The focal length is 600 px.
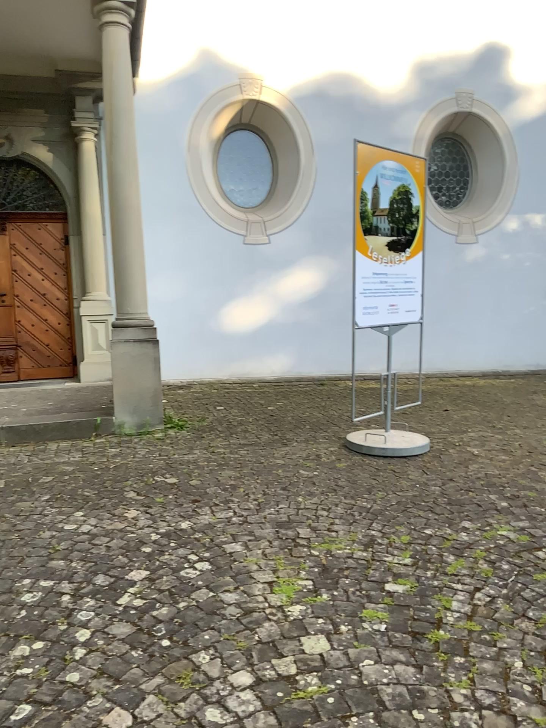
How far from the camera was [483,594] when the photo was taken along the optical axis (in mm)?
2445

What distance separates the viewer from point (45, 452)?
15.1ft

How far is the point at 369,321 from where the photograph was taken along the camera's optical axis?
4648 mm

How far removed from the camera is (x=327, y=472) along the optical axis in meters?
4.02

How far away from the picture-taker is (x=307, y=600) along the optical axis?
240 centimetres

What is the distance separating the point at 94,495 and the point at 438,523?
1978 millimetres

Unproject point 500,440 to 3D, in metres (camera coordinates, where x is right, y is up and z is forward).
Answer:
(1.79, -0.67, 4.73)

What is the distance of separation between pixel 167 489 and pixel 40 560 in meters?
1.05

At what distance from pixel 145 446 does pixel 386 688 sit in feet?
10.2

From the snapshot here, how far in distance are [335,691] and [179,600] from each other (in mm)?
768

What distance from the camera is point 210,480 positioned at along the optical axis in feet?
12.6

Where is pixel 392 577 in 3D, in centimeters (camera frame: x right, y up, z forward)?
(52, -95, 259)

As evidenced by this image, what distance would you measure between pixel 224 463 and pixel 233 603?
184cm

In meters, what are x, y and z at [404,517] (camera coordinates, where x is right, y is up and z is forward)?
(0.71, -0.87, 3.26)

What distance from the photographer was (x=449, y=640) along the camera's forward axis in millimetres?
2146

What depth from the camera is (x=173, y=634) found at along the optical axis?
217 centimetres

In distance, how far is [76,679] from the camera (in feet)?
6.32
